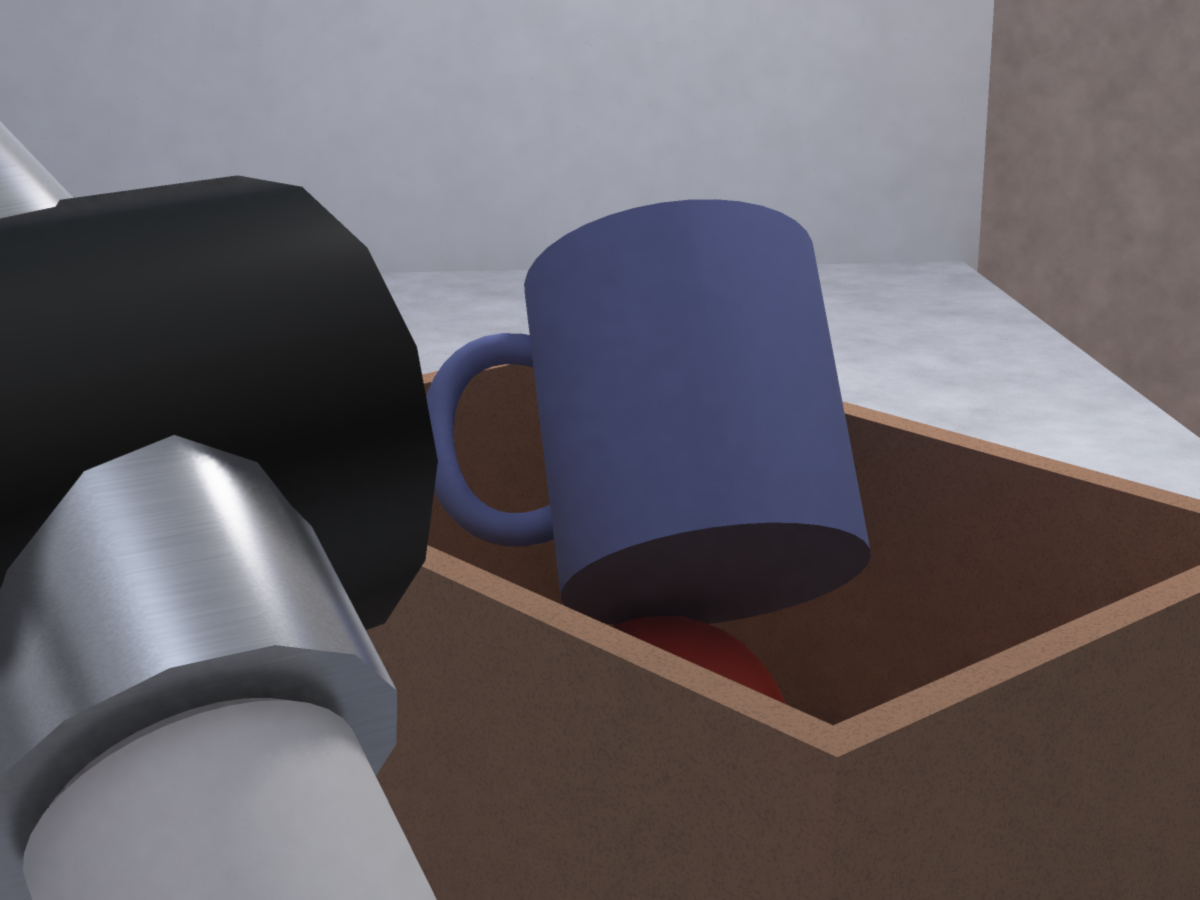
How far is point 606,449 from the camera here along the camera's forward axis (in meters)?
0.515

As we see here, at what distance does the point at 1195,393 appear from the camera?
2.860 m

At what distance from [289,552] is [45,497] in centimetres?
3.7

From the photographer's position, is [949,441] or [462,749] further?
[949,441]

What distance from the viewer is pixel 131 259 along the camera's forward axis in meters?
0.295

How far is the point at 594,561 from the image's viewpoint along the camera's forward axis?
20.09 inches

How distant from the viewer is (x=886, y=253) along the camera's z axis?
4.695 ft

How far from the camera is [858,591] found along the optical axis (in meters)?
0.630

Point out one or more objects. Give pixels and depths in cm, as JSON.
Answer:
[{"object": "mug", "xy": [676, 417], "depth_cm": 50.9}]

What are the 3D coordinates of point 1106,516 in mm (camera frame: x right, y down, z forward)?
(150, 20, 547)

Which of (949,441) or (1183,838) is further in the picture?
(949,441)

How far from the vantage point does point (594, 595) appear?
21.21 inches

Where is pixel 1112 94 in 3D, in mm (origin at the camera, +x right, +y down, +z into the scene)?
(777, -539, 2799)

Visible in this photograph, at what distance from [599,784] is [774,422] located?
4.77 inches

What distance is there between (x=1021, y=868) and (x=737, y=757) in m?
0.085

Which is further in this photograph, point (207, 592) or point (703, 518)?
point (703, 518)

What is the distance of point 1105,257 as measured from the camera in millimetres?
2871

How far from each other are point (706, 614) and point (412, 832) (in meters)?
0.116
